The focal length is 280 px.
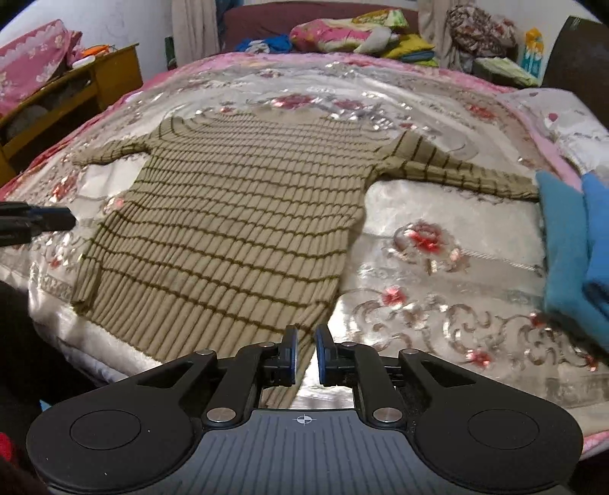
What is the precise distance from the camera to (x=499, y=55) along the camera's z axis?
3.867 ft

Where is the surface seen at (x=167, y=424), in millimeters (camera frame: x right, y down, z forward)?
(-30, 35, 49)

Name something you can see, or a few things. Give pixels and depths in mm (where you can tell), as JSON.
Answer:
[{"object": "floral satin bedspread", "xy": [437, 243], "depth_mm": 307}, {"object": "wooden desk", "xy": [68, 95]}]

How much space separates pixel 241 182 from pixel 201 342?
0.229 m

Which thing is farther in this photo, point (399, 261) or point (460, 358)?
point (399, 261)

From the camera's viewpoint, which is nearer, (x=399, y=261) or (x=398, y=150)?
(x=399, y=261)

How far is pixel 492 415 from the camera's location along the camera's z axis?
0.049m

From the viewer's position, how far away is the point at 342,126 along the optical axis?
0.481 metres

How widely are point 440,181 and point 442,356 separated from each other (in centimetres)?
25.6

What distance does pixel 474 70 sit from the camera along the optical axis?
1.301m

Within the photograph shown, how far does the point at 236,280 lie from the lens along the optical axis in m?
0.272

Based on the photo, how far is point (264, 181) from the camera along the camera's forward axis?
0.370 meters

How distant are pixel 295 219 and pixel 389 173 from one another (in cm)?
15.5

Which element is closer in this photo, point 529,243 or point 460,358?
point 460,358

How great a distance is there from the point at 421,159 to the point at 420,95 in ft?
1.580

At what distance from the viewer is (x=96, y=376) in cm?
22.2

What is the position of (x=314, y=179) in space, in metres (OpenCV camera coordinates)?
(0.011, -0.111, 0.365)

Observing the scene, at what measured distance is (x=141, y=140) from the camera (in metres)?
0.436
